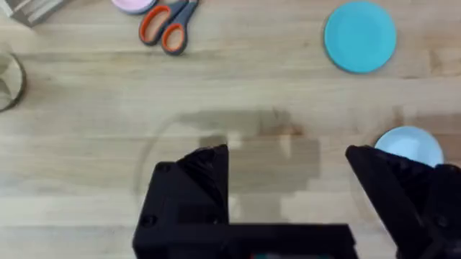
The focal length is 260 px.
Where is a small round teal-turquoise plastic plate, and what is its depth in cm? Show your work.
Location: (361, 32)
Edge pixels: (324, 37), (396, 37)
Apparent size = 396 − 324 = 72 px
True size ≈ 11.5 cm
Distance from the camera = focal length × true size ÷ apparent size = 260 × 11.5 ÷ 72 = 41.5 cm
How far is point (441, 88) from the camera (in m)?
0.426
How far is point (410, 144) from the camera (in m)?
0.419
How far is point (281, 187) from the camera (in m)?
0.422
